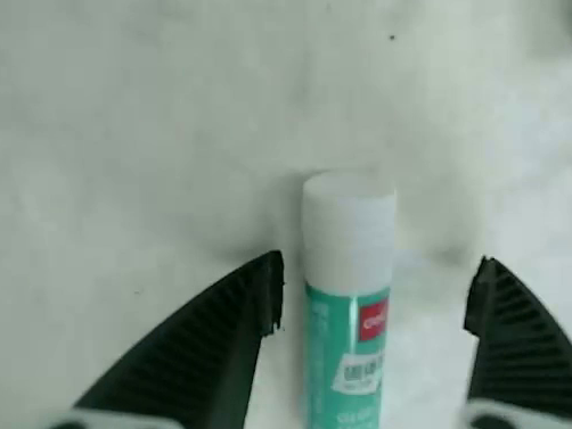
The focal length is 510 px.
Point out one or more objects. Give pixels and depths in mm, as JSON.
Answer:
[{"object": "glue stick", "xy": [346, 297], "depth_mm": 131}]

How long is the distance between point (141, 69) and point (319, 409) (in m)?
0.104

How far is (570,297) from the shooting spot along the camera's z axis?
158 millimetres

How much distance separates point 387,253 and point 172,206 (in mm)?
60

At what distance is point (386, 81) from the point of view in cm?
13.0

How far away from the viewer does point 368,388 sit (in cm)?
14.3

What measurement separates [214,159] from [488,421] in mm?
90

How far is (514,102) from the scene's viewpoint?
13.3 cm

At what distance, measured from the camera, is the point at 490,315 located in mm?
106

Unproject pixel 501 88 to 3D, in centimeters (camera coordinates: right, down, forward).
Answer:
(5.7, -3.3, 13.1)

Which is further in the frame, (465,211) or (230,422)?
(465,211)

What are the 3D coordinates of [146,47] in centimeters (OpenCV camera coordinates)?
(-3.4, -4.1, 12.6)

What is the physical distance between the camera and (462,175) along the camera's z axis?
141mm

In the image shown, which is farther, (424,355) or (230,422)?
(424,355)

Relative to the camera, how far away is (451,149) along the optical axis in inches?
5.43

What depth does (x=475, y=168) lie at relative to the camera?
0.140 metres

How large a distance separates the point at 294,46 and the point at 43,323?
10.8 centimetres
